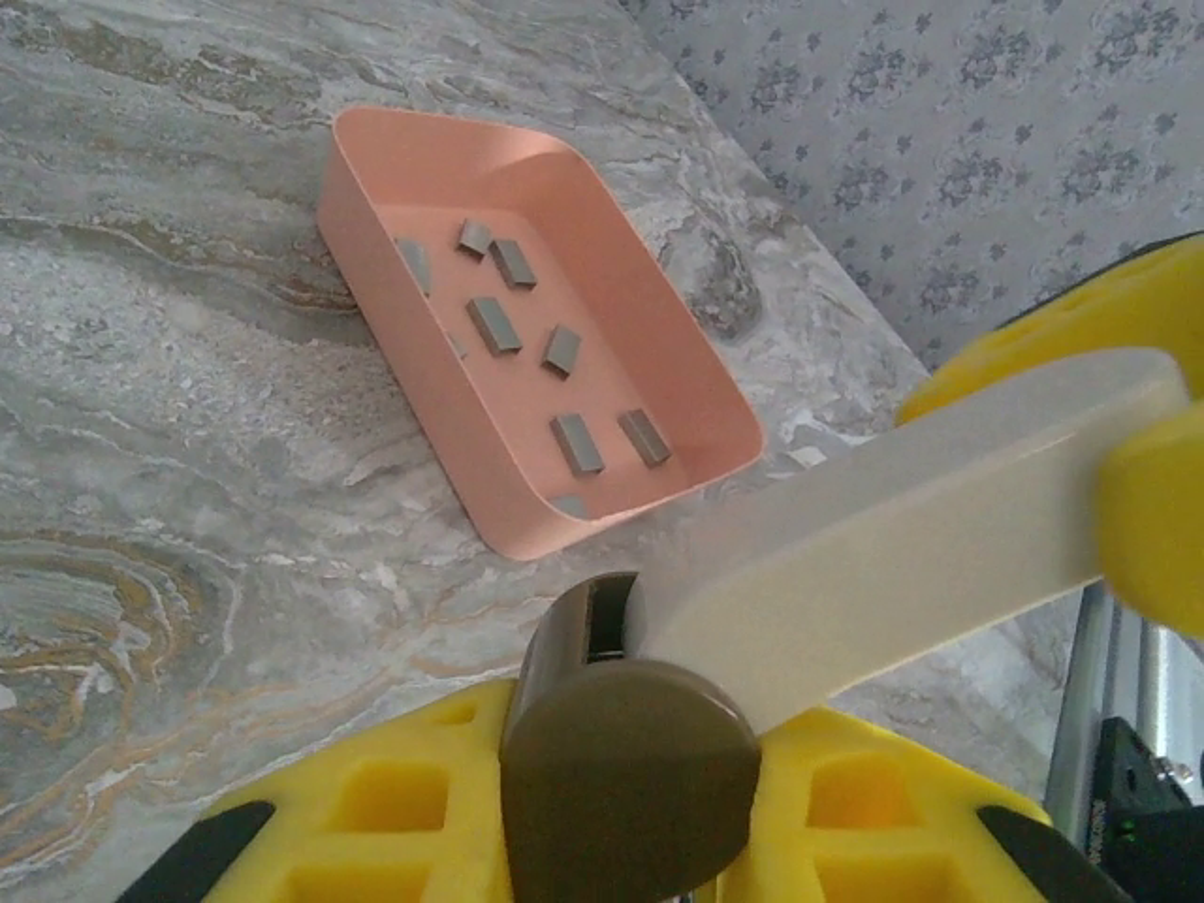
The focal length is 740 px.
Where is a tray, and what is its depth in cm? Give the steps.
Position in the image: (435, 142)
Endpoints: (428, 113), (636, 514)
Span in the image = √((636 - 428)² + (514 - 113)²) = 452 px
Real span ≈ 18.2 cm
Depth = focal length · real span / span in the image = 740 · 18.2 / 452 = 29.8 cm
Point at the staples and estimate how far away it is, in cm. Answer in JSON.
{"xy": [499, 324], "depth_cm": 30.7}
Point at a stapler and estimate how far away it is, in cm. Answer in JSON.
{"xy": [885, 546], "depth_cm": 6.8}
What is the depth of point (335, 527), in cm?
22.7
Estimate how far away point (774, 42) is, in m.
0.621
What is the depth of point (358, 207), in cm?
25.3
